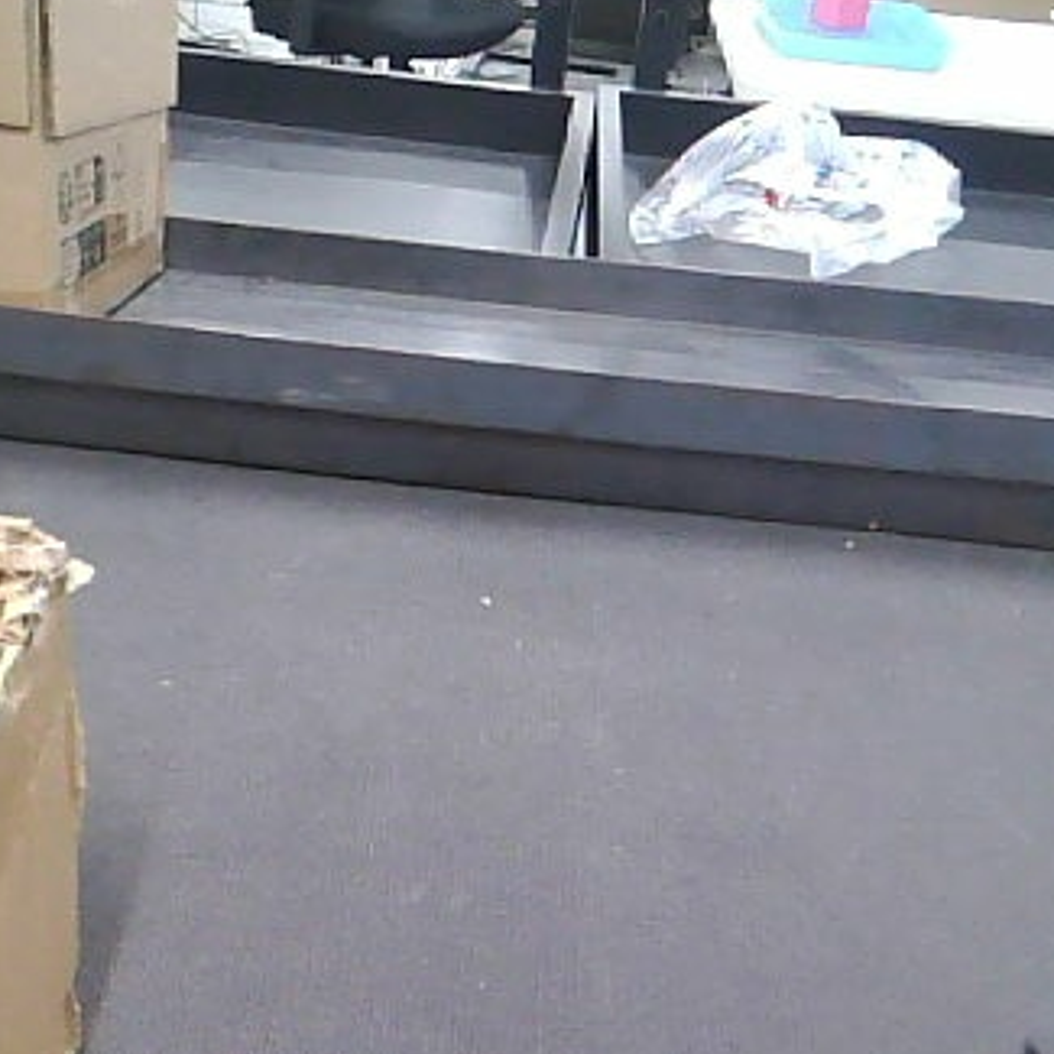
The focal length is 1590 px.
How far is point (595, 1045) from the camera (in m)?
0.547
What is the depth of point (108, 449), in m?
0.883
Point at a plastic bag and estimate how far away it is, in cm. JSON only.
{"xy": [773, 179], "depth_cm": 158.3}
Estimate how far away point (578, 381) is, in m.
0.832
